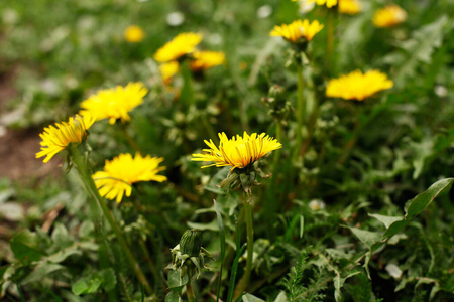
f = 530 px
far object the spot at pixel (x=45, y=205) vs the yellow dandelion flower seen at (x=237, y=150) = spot at pixel (x=45, y=205)
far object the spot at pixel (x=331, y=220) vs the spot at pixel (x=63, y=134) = spot at pixel (x=331, y=220)
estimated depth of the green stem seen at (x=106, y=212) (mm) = 265
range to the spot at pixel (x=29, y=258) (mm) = 294
